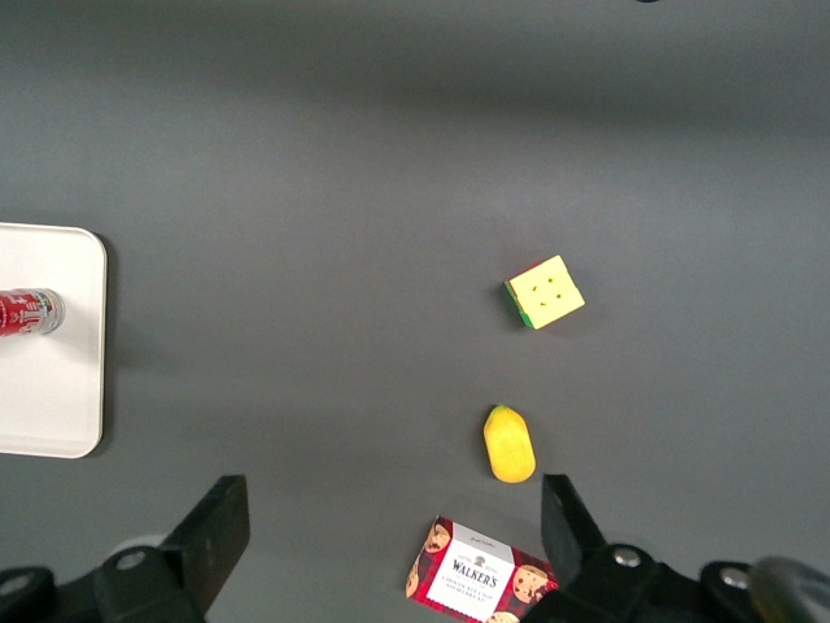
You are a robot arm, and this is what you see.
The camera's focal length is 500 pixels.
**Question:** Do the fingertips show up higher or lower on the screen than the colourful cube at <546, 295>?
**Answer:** lower

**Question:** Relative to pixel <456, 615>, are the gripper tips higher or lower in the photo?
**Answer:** higher

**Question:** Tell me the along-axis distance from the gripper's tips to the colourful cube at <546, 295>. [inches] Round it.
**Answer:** 14 inches

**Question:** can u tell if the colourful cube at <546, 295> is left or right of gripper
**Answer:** right

